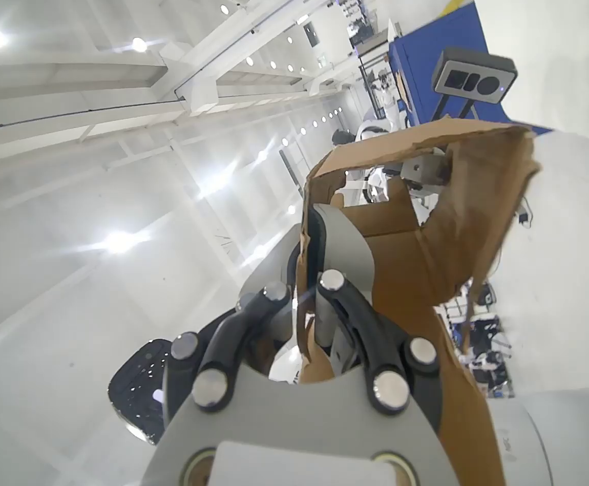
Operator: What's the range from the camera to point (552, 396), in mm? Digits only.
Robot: 317
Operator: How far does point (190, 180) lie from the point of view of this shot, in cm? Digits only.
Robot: 447.4
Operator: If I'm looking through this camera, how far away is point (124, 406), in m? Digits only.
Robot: 0.447
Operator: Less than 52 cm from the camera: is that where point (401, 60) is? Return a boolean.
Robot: false
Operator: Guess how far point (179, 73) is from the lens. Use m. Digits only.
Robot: 4.012
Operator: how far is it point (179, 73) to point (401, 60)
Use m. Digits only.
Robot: 4.535
